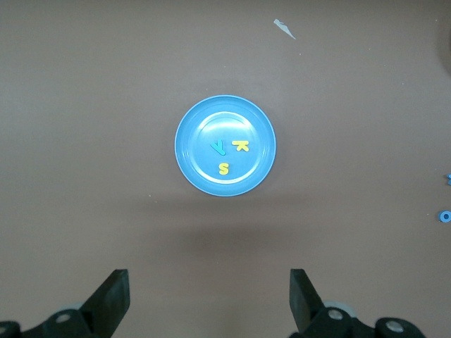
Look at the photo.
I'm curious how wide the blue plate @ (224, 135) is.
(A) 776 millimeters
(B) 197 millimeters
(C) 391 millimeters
B

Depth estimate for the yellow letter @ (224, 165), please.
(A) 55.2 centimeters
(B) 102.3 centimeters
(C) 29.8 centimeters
A

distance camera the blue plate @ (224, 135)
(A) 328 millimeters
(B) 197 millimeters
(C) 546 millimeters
C

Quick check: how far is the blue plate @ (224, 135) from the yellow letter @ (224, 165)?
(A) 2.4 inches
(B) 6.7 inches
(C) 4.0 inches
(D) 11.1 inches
A

